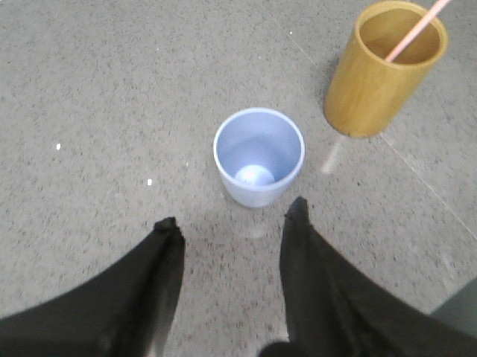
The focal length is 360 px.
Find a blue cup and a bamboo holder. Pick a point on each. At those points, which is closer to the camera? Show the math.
Blue cup: pixel (259, 156), depth ≈ 40.0 cm
Bamboo holder: pixel (384, 71), depth ≈ 32.1 cm
Comparison: 32.1 < 40.0
Closer: bamboo holder
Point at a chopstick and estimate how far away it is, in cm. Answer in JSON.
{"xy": [417, 30], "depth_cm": 34.1}
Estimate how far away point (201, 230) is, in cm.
39.2
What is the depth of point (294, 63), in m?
0.478
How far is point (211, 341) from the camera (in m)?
0.350
